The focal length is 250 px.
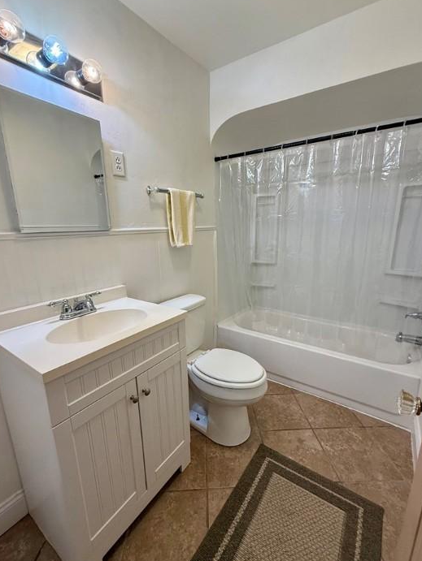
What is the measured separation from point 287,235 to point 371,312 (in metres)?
0.90

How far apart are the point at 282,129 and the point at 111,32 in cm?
120

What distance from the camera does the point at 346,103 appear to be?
5.20 feet

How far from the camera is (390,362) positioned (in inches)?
69.1

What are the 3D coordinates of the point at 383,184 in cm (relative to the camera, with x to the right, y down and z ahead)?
(119, -66, 177)

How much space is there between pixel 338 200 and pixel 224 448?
189 centimetres

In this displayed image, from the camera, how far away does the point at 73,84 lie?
1142 millimetres

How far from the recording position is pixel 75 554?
0.86m

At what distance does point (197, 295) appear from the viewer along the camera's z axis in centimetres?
198

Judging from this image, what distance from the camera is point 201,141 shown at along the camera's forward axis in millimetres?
1908

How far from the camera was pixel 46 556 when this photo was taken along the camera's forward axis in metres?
0.99

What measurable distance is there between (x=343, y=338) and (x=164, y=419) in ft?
5.33

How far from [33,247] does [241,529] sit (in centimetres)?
149

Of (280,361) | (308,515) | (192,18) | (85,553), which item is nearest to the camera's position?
(85,553)

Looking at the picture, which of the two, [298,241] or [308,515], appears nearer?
[308,515]

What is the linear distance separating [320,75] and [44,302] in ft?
6.15

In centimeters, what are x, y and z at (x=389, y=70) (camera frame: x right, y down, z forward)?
(89, -105, 129)

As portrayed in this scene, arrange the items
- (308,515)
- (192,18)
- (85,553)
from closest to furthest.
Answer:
(85,553) < (308,515) < (192,18)

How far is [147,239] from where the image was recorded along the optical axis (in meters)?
1.58

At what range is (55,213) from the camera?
1.15 metres

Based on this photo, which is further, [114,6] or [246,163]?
[246,163]

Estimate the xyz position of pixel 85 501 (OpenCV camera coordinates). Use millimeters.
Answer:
(-425, 753, 847)

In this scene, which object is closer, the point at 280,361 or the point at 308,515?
the point at 308,515
